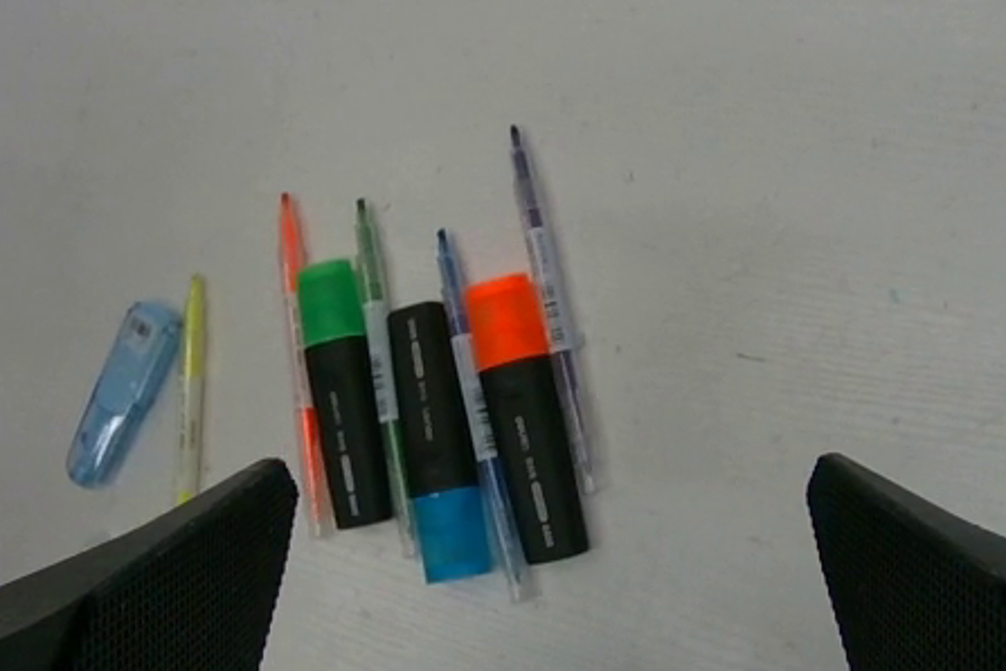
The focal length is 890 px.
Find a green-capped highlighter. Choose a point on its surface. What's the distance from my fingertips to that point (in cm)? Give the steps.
Where the fingertips would meet: pixel (552, 456), depth: about 14.9 cm
Green-capped highlighter: pixel (334, 329), depth: about 34.7 cm
Forward = object depth - fingertip depth = 34.7 - 14.9 = 19.8 cm
Right of the fingertips: about -8.7 cm
Down from the fingertips: about -2.6 cm
Total distance = sqrt(forward^2 + right^2 + down^2) = sqrt(19.8^2 + (-8.7)^2 + (-2.6)^2) = 21.8 cm
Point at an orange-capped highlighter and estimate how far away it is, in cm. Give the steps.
Location: (505, 311)
Edges: (497, 280), (554, 558)
Size in the image = sqrt((554 - 497)^2 + (558 - 280)^2) = 284 px
Physical size: about 10.3 cm
Distance from the camera = focal length * physical size / size in the image = 890 * 10.3 / 284 = 32.3 cm
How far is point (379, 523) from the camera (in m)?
0.346
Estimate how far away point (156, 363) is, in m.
0.376
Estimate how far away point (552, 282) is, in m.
0.331
